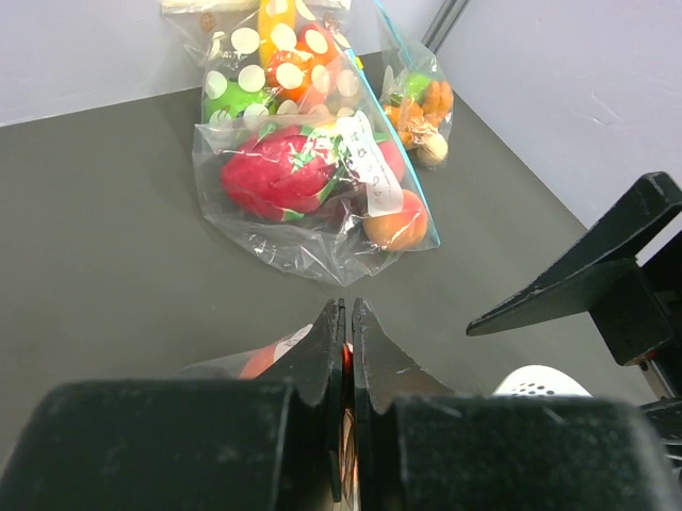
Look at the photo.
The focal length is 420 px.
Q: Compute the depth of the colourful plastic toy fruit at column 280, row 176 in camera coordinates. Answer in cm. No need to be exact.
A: Approximately 41 centimetres
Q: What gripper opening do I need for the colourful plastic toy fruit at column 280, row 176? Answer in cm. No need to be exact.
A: Approximately 11 centimetres
